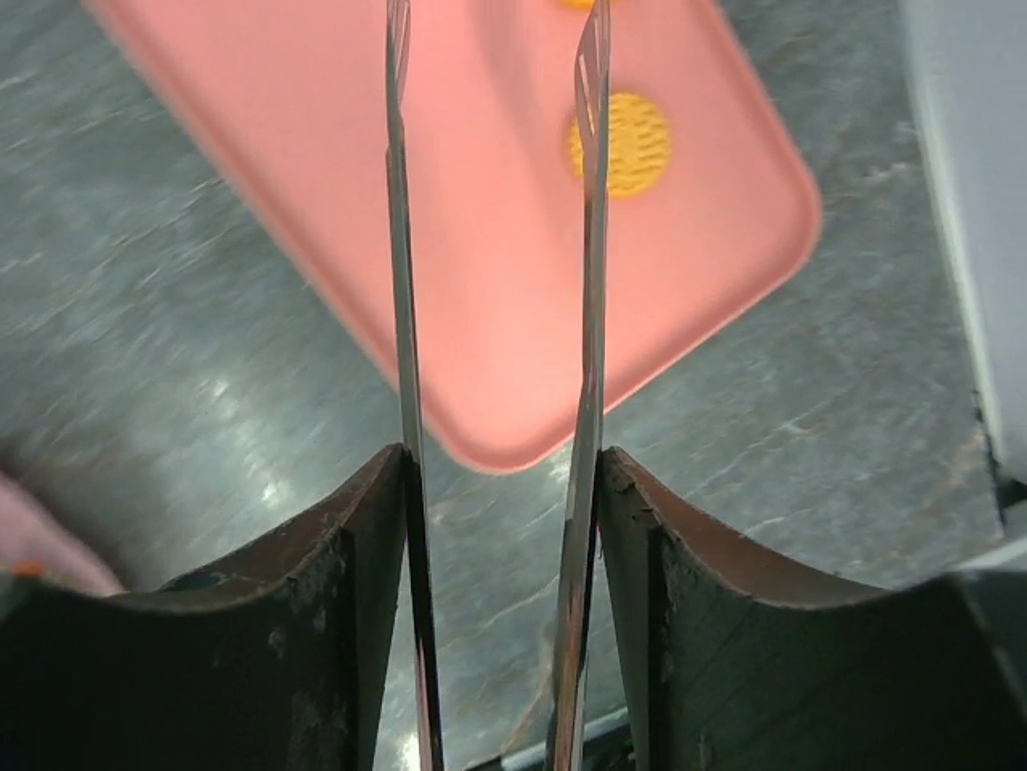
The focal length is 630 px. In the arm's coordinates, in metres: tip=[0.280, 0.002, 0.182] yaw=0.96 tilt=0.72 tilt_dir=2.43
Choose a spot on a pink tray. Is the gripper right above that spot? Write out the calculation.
Pink tray: at (482, 322)
Going straight down, the gripper lands at: (474, 367)
Error right in the picture ~ 0.005 m
Error up in the picture ~ 0.023 m
Picture right, in the arm's axes = (cos(yaw), sin(yaw)) = (cos(0.96), sin(0.96)) = (0.574, 0.819)
Picture up, in the arm's axes = (-sin(yaw), cos(yaw)) = (-0.819, 0.574)
Move = error right * picture right + error up * picture up = 0.005 * (0.574, 0.819) + 0.023 * (-0.819, 0.574) = (-0.016, 0.017) m
New position = tip + move = (0.280, 0.002) + (-0.016, 0.017) = (0.264, 0.019) m
Length of the move = sqrt((-0.016)**2 + 0.017**2) = 0.023 m
Lined up (within 0.02 m)? 0.023 >= 0.02, so no
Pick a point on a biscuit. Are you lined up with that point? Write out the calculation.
Biscuit: at (618, 145)
Going straight down, the gripper lands at: (474, 367)
Error right in the picture ~ 0.068 m
Error up in the picture ~ 0.105 m
Picture right, in the arm's axes = (cos(yaw), sin(yaw)) = (cos(0.96), sin(0.96)) = (0.574, 0.819)
Picture up, in the arm's axes = (-sin(yaw), cos(yaw)) = (-0.819, 0.574)
Move = error right * picture right + error up * picture up = 0.068 * (0.574, 0.819) + 0.105 * (-0.819, 0.574) = (-0.047, 0.116) m
New position = tip + move = (0.280, 0.002) + (-0.047, 0.116) = (0.233, 0.118) m
Length of the move = sqrt((-0.047)**2 + 0.116**2) = 0.125 m
Lined up (within 0.02 m)? 0.125 >= 0.02, so no
